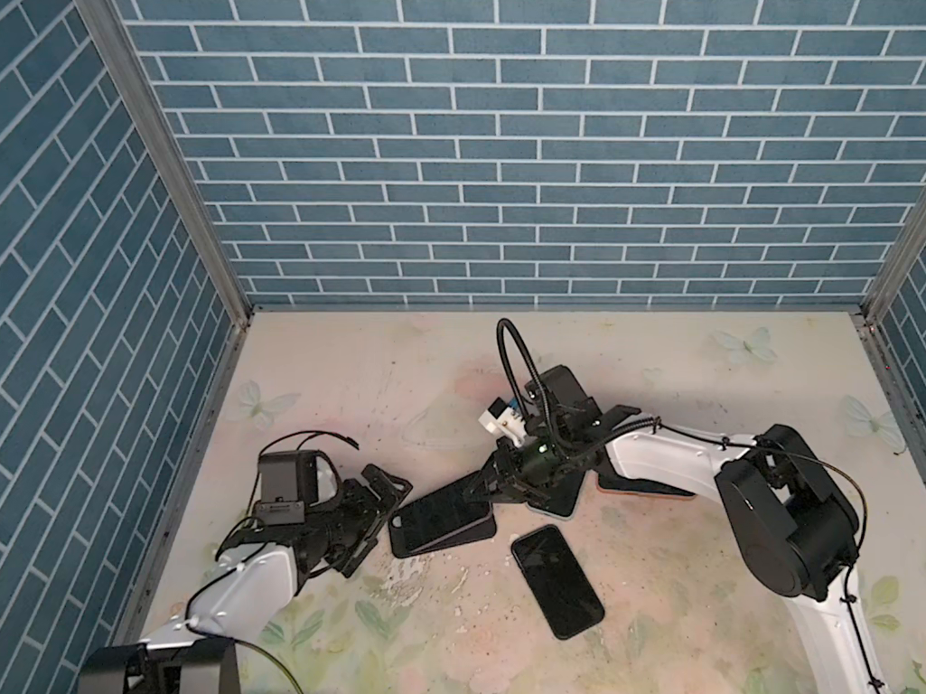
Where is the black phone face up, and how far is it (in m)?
(565, 600), 0.887 m
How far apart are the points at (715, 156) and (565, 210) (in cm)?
24.8
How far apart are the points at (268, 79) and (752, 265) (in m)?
0.84
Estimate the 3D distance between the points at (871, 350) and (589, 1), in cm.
79.0
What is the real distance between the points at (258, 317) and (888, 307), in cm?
117.2
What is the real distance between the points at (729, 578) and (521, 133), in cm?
70.7
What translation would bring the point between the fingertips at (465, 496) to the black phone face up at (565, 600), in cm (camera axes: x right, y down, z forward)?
13.6, 13.4, -2.4
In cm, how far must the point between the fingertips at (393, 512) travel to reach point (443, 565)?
10.1
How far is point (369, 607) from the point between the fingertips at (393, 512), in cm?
12.6
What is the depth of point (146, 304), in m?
0.97
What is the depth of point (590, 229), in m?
1.13
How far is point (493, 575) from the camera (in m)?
0.91
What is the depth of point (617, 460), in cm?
73.8
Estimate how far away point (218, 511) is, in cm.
97.7
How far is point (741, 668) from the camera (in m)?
0.84
